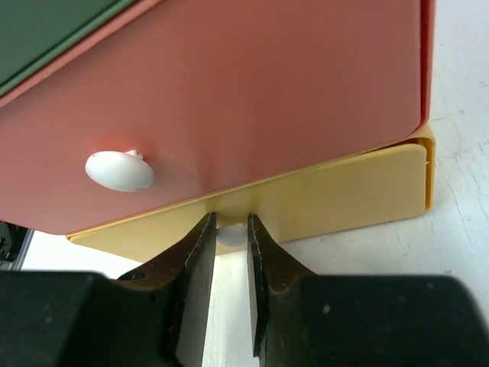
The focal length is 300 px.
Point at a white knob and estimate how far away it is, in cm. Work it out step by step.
Pixel: (119, 171)
Edges: (86, 173), (152, 170)
Size in the image = √((152 - 86)² + (173 - 170)²) = 66 px
Actual size ≈ 2.1 cm
Distance from the camera = focal length × actual size / size in the image = 300 × 2.1 / 66 = 9.5 cm
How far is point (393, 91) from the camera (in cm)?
7.4
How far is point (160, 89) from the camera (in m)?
0.073
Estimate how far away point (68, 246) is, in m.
0.293
